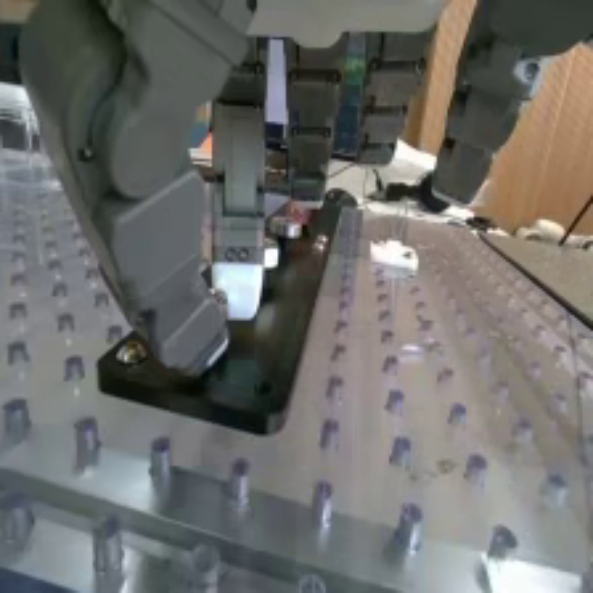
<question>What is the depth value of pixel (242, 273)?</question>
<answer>I'd say 14.1 centimetres.</answer>
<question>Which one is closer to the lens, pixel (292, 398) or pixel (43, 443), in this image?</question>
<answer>Pixel (43, 443).</answer>
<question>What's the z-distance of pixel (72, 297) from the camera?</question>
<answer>I'd say 18.5 centimetres.</answer>
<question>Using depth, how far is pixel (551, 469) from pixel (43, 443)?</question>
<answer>16.5 centimetres</answer>
